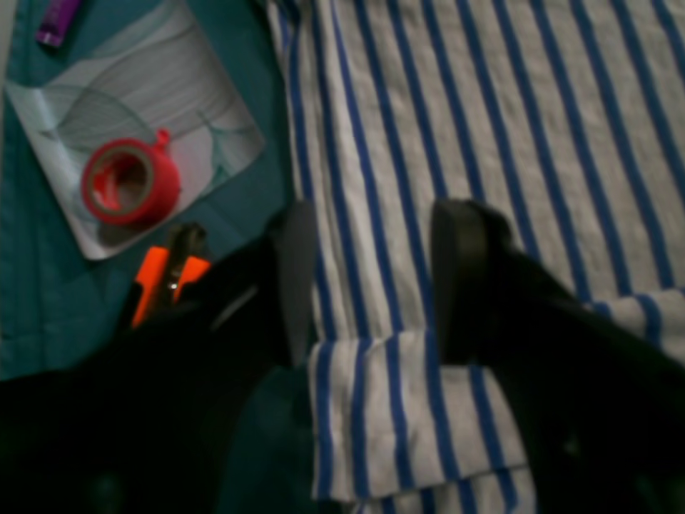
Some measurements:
**The printed card located at (136, 115) from the spot at pixel (110, 151), distance, in inches? Answer in JSON.**
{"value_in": 1.2}

**What distance separates the printed card located at (136, 115) from the camera, in inches? Answer in JSON.**
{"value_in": 9.5}

**Camera-to-spot at pixel (371, 439) range, in inches? Answer in JSON.**
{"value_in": 6.2}

**For this image, determine the depth of the spot at pixel (532, 225). In inches, please. Answer in JSON.**
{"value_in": 6.8}

